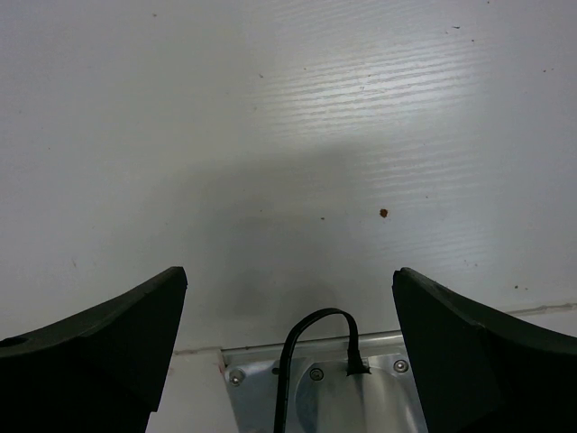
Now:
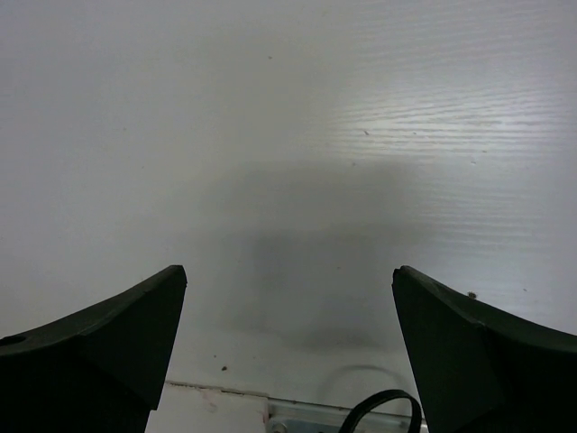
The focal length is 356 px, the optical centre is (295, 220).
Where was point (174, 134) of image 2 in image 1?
[76, 108]
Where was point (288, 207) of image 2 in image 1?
[204, 161]
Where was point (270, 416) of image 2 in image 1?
[227, 365]
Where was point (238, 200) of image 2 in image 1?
[154, 164]
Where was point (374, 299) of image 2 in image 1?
[300, 234]
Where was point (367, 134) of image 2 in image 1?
[264, 77]
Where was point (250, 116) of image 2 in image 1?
[149, 78]
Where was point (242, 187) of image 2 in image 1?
[156, 149]
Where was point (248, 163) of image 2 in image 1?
[157, 125]
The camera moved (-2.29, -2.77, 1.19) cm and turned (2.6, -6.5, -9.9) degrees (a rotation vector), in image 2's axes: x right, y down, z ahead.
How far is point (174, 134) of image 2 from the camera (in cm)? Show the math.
Same point in image 1: (76, 108)
Lens distortion: small
With the camera's turn undone = (76, 108) rotated by (-2.6, 6.5, 9.9) degrees = (150, 101)
Disparity in y = 101 - 134 = -33 px
Pixels from centre = 101 - 220 = -119 px
Depth = (focal length * move down - pixels from centre * move ahead) / disparity = (356 * (-2.77) - (-119) * 1.19) / (-33) = (-986.12 - (-141.61)) / (-33) = -844.51 / (-33) = 25.6 cm
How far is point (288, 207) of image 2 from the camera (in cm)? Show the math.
Same point in image 1: (204, 161)
Lens distortion: small
With the camera's turn undone = (204, 161) rotated by (-2.6, 6.5, 9.9) degrees = (256, 168)
Disparity in y = 168 - 207 = -39 px
Pixels from centre = 168 - 220 = -52 px
Depth = (focal length * move down - pixels from centre * move ahead) / disparity = (356 * (-2.77) - (-52) * 1.19) / (-39) = (-986.12 - (-61.88)) / (-39) = -924.24 / (-39) = 23.7 cm
